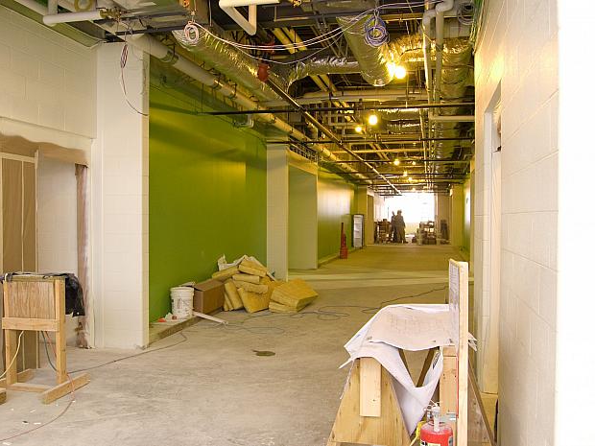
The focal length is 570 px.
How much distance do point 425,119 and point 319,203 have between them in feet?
21.6

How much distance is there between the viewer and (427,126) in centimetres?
1086

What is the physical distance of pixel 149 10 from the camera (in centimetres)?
447

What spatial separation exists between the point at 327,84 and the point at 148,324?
4.87 meters

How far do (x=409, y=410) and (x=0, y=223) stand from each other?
3592 mm

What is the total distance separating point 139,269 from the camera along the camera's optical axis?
19.5ft

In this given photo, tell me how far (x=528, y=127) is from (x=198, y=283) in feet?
21.3

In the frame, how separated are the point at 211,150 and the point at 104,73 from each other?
118 inches

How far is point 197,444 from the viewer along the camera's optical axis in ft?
11.5

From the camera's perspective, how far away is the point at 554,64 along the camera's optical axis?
1801mm

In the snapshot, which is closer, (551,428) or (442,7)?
(551,428)

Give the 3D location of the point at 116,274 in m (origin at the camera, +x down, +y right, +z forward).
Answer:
(0.55, -1.91, 6.00)

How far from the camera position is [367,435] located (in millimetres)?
3067

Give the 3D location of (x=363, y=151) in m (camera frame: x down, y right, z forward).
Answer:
(-1.81, 1.65, 14.40)

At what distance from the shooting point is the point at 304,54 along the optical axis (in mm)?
6885

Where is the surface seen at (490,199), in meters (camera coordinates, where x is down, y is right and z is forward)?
(-0.19, 1.50, 4.45)

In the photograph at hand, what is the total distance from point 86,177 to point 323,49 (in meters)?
3.06

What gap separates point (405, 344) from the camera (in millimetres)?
2875

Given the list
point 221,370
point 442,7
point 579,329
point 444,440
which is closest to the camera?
point 579,329

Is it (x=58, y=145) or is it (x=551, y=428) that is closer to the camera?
(x=551, y=428)

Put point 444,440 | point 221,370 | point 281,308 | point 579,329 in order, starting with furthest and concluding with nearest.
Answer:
point 281,308
point 221,370
point 444,440
point 579,329

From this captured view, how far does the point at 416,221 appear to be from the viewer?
1672 inches

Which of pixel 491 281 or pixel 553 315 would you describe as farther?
pixel 491 281
